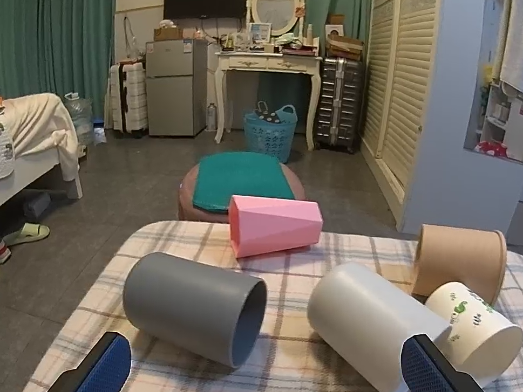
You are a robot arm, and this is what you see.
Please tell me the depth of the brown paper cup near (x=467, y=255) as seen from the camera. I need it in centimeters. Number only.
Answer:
26.7
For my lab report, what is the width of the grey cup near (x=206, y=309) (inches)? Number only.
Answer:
2.5
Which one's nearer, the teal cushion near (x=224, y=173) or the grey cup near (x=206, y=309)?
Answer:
grey cup
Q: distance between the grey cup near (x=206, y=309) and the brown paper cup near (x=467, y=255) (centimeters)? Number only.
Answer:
23.4
